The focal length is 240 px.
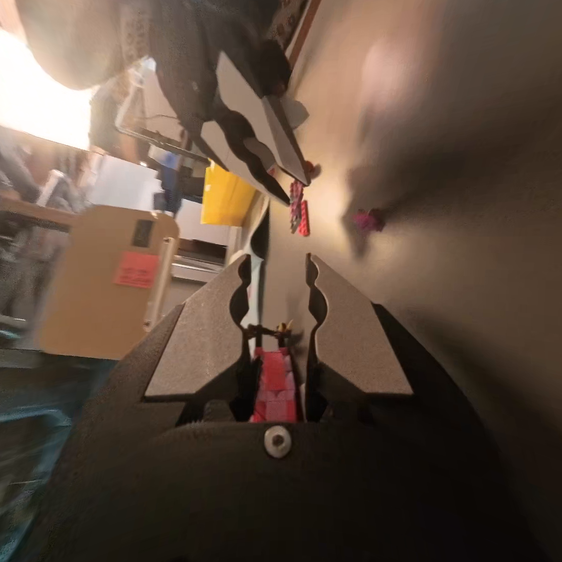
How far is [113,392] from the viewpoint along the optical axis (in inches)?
2.48

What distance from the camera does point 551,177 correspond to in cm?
8.0

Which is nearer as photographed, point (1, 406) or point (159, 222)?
point (159, 222)

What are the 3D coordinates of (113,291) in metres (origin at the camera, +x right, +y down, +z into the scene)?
(-0.366, 0.023, 0.514)

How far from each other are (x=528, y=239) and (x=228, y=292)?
0.367ft

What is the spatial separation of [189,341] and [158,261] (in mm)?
532

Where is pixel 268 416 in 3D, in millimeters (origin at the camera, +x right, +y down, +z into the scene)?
(-10, 105, 182)

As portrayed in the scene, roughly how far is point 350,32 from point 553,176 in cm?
28.3

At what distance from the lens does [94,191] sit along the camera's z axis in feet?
15.655

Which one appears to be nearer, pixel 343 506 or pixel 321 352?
pixel 343 506

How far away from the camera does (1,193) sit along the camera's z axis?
230.2cm

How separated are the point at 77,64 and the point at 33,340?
4.071m

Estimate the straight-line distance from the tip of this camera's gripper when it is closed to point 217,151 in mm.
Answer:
127

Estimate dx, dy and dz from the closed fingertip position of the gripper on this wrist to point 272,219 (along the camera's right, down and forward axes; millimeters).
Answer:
(-14, -83, 225)

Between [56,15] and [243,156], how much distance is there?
11.9 cm

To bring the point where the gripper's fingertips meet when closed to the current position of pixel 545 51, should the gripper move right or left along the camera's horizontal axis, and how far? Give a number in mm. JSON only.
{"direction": "right", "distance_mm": 99}

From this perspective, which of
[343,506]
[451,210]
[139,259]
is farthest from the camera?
[139,259]

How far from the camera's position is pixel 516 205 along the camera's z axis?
0.087 m

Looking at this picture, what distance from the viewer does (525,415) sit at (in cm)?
7.4

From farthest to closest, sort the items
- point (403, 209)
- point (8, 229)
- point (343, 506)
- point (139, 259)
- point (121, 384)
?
point (8, 229) > point (139, 259) > point (403, 209) > point (121, 384) > point (343, 506)

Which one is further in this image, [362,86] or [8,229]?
[8,229]

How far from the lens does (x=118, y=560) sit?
0.036 meters

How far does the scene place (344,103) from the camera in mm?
227

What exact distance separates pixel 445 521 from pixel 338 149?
9.68 inches

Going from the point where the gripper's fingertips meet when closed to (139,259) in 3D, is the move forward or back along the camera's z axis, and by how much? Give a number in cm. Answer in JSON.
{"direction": "forward", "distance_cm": 38.6}

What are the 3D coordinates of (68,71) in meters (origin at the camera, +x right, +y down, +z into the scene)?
(-0.126, -0.124, 0.140)

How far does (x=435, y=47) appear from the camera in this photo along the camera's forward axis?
13.8cm
